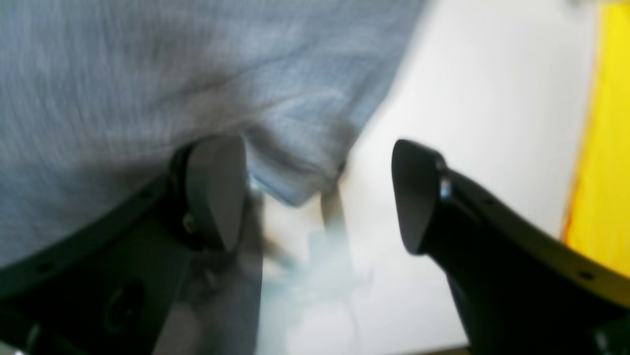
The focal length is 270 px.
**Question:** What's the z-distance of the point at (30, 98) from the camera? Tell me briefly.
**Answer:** In this image, the depth of the point at (30, 98) is roughly 0.134 m.

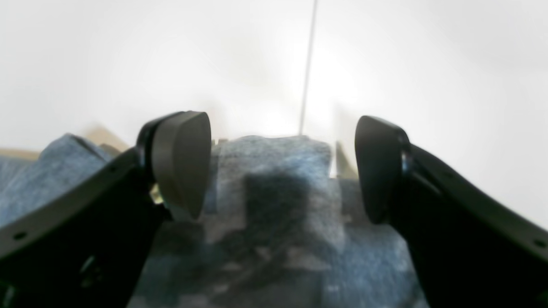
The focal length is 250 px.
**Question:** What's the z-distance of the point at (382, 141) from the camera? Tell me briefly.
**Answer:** In this image, the depth of the point at (382, 141) is roughly 0.083 m.

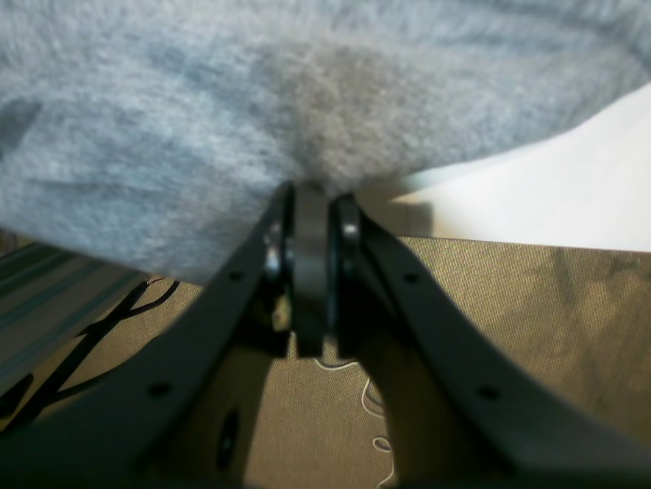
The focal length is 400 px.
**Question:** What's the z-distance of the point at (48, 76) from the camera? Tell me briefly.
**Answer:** In this image, the depth of the point at (48, 76) is roughly 0.129 m.

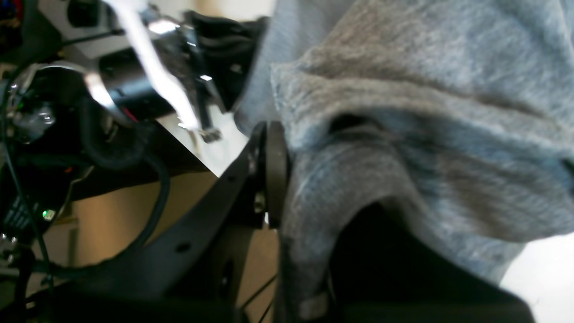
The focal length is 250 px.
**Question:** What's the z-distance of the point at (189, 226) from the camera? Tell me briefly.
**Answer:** In this image, the depth of the point at (189, 226) is roughly 0.064 m.

